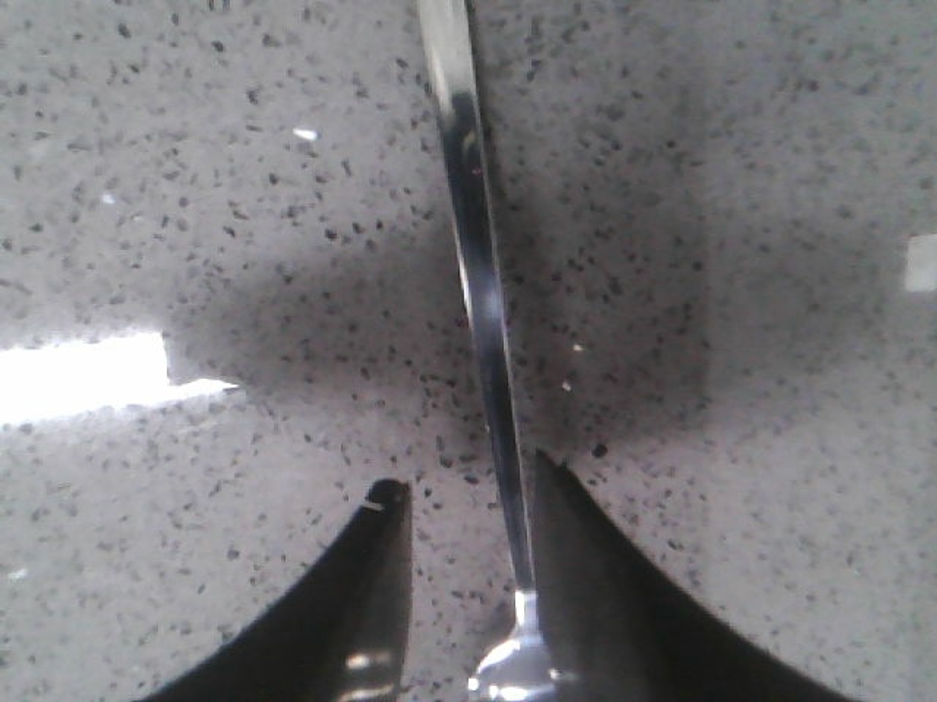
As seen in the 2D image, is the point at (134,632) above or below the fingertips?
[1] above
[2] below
[2]
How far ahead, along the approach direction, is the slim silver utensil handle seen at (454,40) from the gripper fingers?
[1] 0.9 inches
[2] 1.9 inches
[2]
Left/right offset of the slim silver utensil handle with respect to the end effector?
0.2 inches to the left
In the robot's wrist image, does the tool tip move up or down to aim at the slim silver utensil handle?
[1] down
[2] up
[2]
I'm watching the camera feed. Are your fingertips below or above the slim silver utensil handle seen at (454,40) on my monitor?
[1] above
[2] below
[2]
